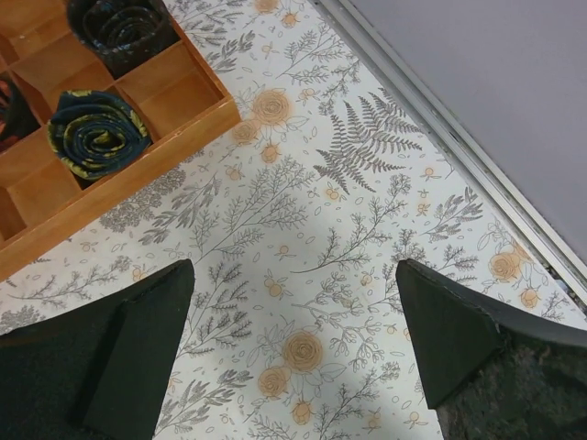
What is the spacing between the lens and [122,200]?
385 mm

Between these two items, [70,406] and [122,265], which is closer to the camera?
[70,406]

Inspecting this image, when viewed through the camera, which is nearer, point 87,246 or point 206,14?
point 87,246

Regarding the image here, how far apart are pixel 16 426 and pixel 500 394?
92mm

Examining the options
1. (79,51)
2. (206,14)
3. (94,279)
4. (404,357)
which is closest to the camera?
(404,357)

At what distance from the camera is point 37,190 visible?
15.32 inches

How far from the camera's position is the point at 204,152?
0.40m

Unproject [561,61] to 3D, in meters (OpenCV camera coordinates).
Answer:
(0.207, -0.127, 0.278)

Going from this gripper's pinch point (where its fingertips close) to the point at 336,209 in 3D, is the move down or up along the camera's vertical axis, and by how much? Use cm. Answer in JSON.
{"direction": "up", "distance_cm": 3.4}

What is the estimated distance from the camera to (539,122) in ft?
1.07

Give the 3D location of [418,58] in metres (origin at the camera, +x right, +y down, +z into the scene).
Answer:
(0.139, -0.190, 0.407)

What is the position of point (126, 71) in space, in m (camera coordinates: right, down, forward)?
(-0.176, -0.158, 0.368)

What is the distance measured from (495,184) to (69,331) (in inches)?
16.10

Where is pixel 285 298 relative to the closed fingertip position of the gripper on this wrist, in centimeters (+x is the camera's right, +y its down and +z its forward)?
(-1.0, 5.6, 21.3)

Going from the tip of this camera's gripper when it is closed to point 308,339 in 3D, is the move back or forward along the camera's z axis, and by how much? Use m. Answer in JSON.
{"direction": "forward", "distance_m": 0.204}

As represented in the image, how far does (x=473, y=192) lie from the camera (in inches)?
15.02

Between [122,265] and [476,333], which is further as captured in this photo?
[122,265]

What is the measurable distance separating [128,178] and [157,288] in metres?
0.28

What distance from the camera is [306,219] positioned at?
0.38 meters

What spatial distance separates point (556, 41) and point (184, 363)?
0.42 m

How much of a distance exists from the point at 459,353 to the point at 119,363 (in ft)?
0.29

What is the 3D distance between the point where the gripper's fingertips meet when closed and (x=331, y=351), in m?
0.23

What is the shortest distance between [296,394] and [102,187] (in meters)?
0.27

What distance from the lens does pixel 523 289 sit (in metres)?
0.36

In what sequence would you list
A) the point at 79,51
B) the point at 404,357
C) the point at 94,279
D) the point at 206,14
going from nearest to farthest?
the point at 404,357, the point at 94,279, the point at 79,51, the point at 206,14

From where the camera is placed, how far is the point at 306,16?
0.43m

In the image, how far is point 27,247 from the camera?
0.35 m
